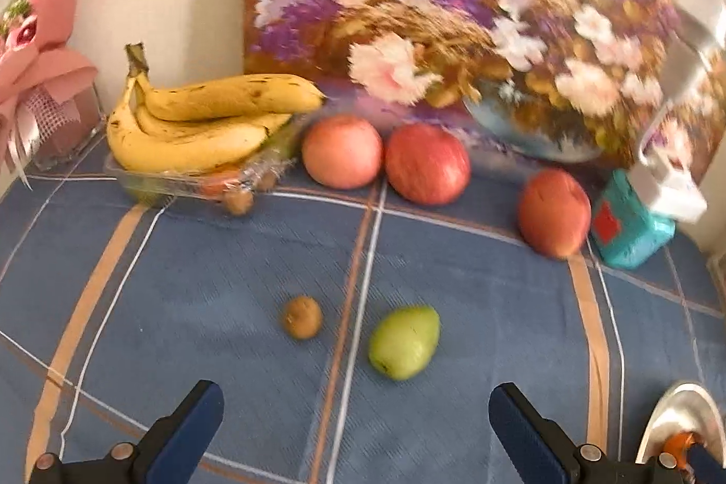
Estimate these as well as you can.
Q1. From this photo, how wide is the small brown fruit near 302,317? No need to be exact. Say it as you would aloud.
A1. three centimetres

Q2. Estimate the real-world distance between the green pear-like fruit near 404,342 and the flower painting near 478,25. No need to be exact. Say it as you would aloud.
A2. twenty-eight centimetres

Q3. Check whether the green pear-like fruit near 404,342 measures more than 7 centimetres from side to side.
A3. no

